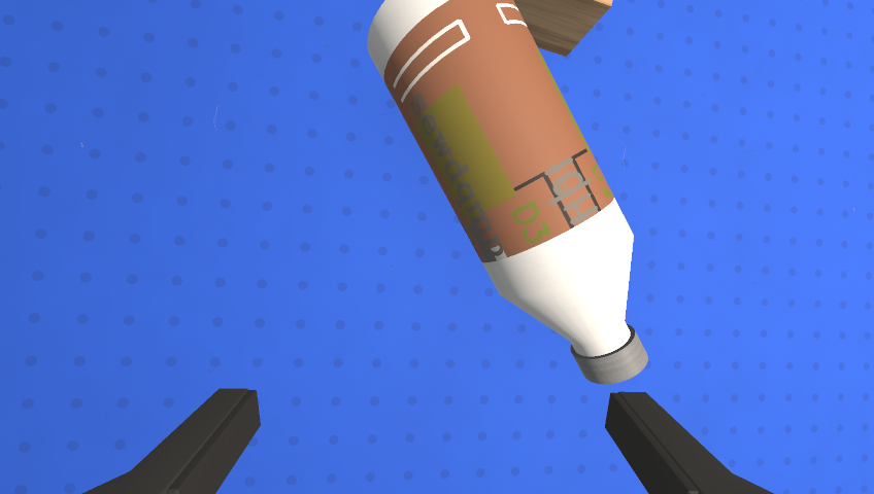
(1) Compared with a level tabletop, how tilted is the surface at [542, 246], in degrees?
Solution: 29 deg
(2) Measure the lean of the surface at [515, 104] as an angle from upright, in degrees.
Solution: 87 deg
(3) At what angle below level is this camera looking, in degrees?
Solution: 82 deg
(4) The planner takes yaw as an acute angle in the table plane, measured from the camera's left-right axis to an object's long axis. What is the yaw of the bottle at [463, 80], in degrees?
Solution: 61 deg
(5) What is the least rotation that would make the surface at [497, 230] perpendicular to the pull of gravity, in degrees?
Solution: 54 deg
